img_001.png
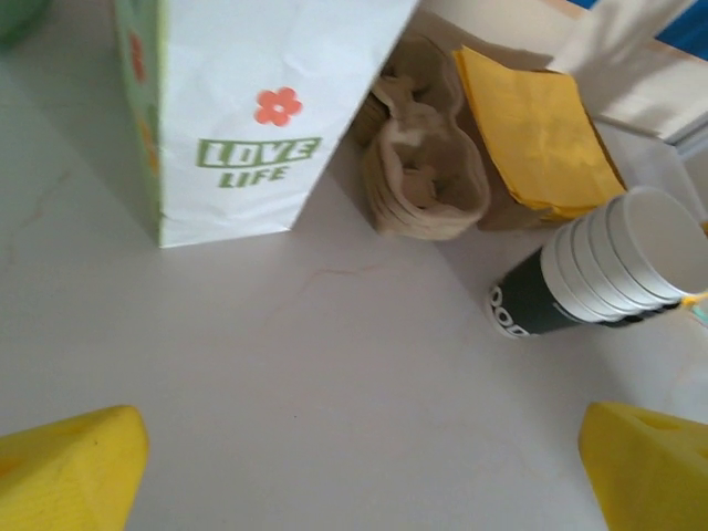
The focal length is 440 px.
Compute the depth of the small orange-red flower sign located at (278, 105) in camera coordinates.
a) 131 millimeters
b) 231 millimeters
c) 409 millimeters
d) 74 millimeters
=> b)
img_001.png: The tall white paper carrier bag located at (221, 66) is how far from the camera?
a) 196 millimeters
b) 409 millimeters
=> a)
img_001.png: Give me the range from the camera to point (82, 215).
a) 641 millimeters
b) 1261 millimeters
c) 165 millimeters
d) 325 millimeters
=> d)
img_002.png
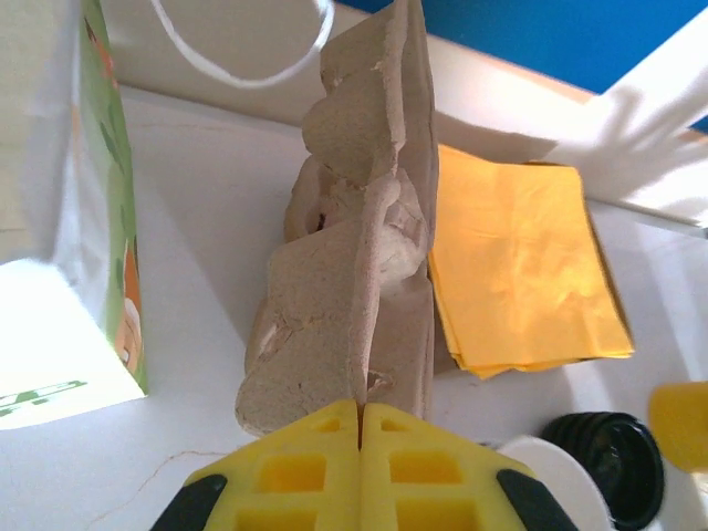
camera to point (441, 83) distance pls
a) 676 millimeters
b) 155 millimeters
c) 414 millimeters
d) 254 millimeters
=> c)
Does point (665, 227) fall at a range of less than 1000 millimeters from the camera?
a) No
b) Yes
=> b)
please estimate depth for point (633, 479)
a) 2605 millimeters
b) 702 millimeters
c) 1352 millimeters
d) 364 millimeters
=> d)
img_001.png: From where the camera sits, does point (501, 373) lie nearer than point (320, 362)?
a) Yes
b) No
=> b)
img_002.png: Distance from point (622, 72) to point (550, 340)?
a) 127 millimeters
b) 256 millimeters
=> b)
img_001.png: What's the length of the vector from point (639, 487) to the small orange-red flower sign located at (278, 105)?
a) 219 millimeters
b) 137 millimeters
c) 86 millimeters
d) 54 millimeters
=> a)
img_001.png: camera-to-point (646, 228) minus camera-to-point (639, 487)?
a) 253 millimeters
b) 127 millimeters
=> a)
